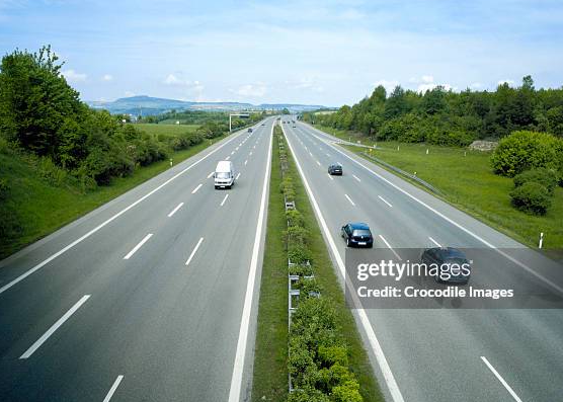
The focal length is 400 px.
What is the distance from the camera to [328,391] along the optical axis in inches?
418

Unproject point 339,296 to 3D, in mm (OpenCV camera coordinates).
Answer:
(2460, 4015, 16583)

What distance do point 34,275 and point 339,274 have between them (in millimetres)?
13966

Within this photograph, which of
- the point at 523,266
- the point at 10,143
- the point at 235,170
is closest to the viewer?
the point at 523,266

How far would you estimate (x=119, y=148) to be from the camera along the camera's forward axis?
40944 millimetres

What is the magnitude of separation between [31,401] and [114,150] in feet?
105

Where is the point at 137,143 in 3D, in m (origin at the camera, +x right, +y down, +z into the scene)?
(-17.11, -6.84, 47.41)

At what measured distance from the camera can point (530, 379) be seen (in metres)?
11.6

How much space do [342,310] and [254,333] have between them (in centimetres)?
384

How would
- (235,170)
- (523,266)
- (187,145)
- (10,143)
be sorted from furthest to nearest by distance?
(187,145), (235,170), (10,143), (523,266)

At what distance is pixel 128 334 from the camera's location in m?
13.6

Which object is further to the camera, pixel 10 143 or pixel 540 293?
pixel 10 143

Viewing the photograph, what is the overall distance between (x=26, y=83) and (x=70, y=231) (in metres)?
15.1

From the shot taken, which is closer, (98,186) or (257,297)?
(257,297)

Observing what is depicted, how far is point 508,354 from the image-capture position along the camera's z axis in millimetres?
12733

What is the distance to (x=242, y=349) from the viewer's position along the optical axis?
1287cm

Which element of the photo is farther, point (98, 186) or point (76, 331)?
point (98, 186)

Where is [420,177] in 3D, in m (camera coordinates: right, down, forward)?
(16.74, -2.79, 47.19)

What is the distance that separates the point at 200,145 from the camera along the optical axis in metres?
78.2

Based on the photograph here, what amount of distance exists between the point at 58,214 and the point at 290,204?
52.4 ft

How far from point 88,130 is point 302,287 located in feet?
98.7

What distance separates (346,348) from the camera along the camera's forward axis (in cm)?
1196

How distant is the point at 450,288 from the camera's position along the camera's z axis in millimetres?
17247
